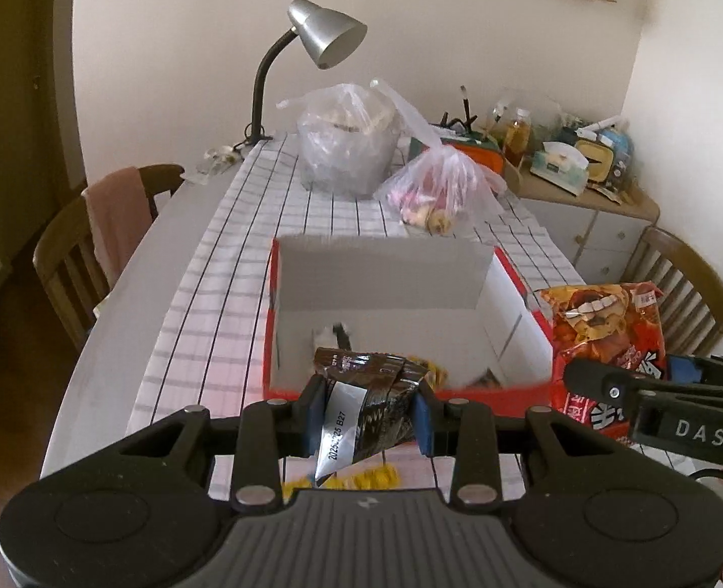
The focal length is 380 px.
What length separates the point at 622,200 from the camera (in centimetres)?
96.6

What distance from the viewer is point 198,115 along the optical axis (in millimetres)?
917

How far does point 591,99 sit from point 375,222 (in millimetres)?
985

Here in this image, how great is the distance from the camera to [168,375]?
37.1 cm

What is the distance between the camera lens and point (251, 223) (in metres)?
0.63

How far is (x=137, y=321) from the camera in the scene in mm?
423

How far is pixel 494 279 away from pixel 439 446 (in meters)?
0.40

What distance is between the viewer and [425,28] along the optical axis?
0.84 metres

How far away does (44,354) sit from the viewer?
118.5 cm

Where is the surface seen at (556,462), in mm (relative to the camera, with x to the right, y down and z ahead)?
(40, 35, 64)

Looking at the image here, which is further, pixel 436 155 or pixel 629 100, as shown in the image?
pixel 629 100

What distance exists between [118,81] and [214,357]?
0.96m

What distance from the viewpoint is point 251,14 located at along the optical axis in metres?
0.76

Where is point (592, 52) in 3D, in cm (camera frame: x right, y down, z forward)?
(76.1, -79.8, 88.2)

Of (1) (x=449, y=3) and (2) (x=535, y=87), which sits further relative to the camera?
(2) (x=535, y=87)

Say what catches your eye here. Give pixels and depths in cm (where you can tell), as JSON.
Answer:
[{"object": "yellow packet", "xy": [371, 477], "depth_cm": 30.6}, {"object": "dark brown snack packet", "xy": [366, 407], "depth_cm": 11.9}, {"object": "red box", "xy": [281, 391]}, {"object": "grey desk lamp", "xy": [321, 38], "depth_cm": 61.4}, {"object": "red bag", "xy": [611, 341]}]

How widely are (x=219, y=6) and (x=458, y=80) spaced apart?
2.323ft

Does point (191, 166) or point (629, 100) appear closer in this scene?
point (191, 166)
